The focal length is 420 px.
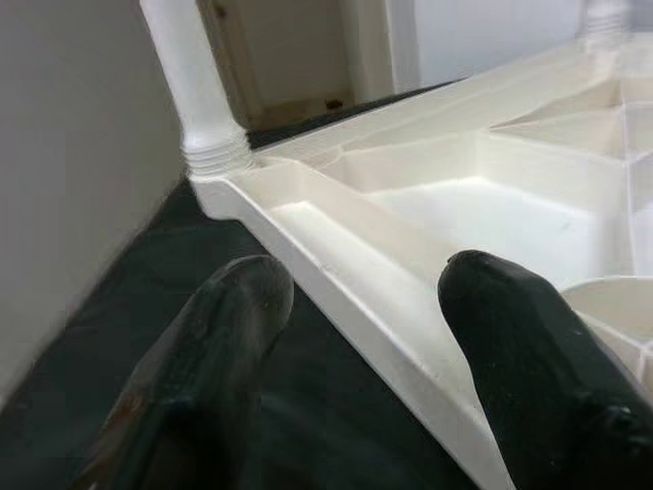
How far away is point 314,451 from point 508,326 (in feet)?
0.385

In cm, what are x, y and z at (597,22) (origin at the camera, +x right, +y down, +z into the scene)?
(32.5, -26.8, 50.4)

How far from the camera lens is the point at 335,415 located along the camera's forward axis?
169 millimetres

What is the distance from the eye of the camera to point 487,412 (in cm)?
8.1

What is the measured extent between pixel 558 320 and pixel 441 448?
100 mm

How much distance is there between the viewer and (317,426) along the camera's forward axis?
0.167 meters

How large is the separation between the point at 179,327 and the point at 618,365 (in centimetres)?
6.6

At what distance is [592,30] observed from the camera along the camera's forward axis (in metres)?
0.508

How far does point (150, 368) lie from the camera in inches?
2.39

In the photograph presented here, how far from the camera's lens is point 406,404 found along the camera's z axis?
0.159 m

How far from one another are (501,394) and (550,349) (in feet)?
0.052

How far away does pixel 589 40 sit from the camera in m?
0.507

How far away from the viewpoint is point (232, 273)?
0.083 m

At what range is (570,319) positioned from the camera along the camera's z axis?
2.61 inches

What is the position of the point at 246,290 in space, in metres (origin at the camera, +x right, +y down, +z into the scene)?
(-0.016, 0.009, 0.078)

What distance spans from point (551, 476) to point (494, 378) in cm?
1.7

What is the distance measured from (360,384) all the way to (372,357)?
17 millimetres

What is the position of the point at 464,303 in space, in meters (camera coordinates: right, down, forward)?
(0.028, 0.013, 0.087)
